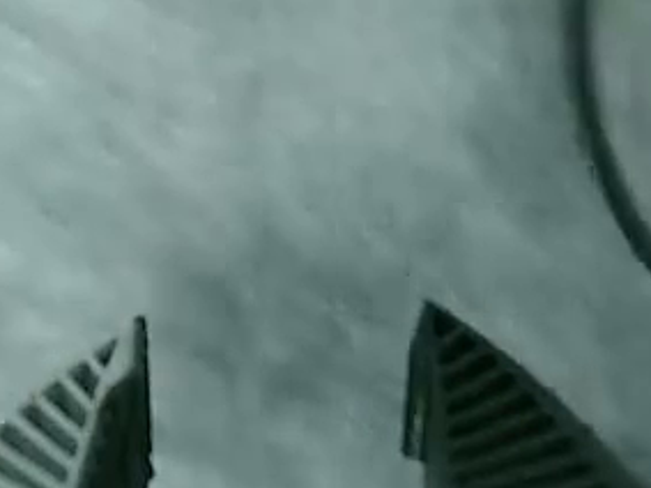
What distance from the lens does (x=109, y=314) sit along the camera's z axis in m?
0.145

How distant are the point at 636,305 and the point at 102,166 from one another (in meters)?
0.079

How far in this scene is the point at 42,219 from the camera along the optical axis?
0.471 feet

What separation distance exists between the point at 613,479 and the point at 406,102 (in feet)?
0.220

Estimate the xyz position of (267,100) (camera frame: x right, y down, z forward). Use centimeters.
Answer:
(-0.8, -2.0, 14.7)

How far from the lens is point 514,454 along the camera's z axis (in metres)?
0.103

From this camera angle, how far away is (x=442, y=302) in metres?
0.151

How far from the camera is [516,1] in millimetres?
151

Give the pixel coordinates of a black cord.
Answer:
(601, 146)

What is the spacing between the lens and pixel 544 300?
15.3cm

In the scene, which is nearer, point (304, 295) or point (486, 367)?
point (486, 367)

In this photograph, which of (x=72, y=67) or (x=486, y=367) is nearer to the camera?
(x=486, y=367)

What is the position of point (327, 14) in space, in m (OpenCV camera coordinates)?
(0.000, -0.033, 0.147)

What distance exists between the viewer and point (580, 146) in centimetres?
15.3

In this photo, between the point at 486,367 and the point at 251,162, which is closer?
the point at 486,367

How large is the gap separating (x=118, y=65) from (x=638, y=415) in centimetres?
9.0

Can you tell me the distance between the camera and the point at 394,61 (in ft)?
0.489

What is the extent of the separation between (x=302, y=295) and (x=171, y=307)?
19 mm
